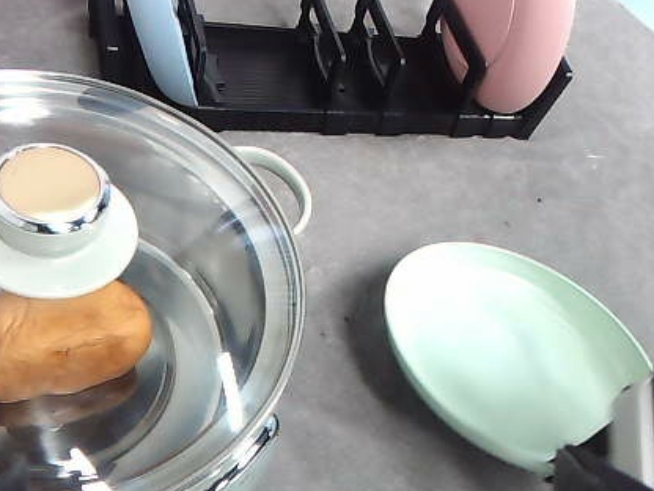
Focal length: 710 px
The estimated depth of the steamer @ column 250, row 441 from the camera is 31.6 cm.
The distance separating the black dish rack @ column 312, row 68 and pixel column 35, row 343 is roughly 40.9 cm.
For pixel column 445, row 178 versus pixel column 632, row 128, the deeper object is pixel column 632, row 128.
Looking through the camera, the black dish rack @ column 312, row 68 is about 66.8 cm away.
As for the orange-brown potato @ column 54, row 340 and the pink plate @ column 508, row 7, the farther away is the pink plate.
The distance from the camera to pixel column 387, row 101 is 65.2 cm.
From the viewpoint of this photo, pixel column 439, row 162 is 66.5 cm away.
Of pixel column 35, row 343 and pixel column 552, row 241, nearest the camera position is pixel column 35, row 343.
